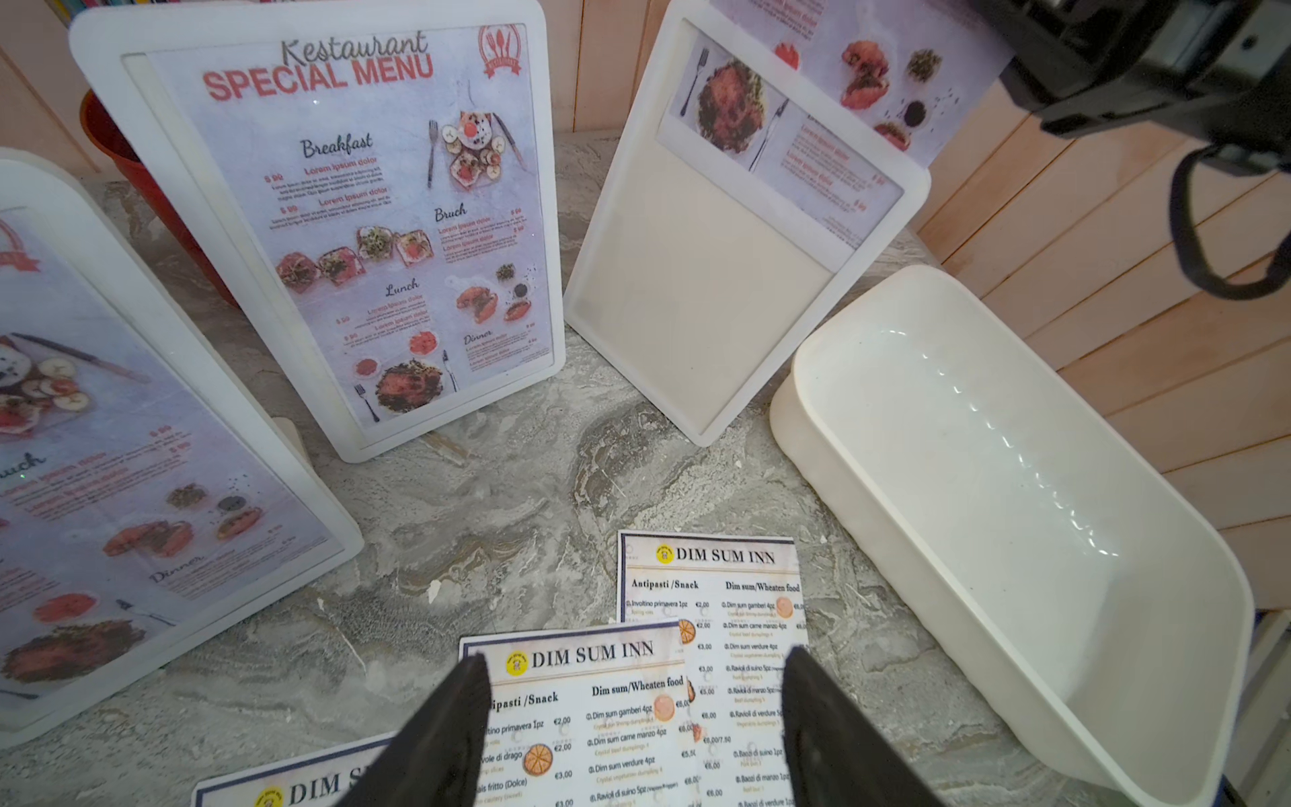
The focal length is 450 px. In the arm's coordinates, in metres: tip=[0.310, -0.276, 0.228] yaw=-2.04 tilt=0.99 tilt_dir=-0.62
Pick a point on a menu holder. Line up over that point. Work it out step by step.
Menu holder: at (760, 194)
Spot straight below the gripper: (557, 675)
Gap right in the picture: about 0.082 m
Gap up in the picture: about 0.222 m
Picture right, in the arm's axes = (cos(yaw), sin(yaw)) = (cos(-2.04), sin(-2.04)) = (-0.452, -0.892)
Picture up, in the arm's axes = (-sin(yaw), cos(yaw)) = (0.892, -0.452)
Move = gap right * picture right + gap up * picture up = 0.082 * (-0.452, -0.892) + 0.222 * (0.892, -0.452) = (0.161, -0.173) m
New position = tip + move = (0.310, -0.276) + (0.161, -0.173) = (0.471, -0.449) m
Length of the move = sqrt(0.161^2 + (-0.173)^2) = 0.236 m
Lined up already (within 0.02 m)? 0.236 >= 0.02, so no
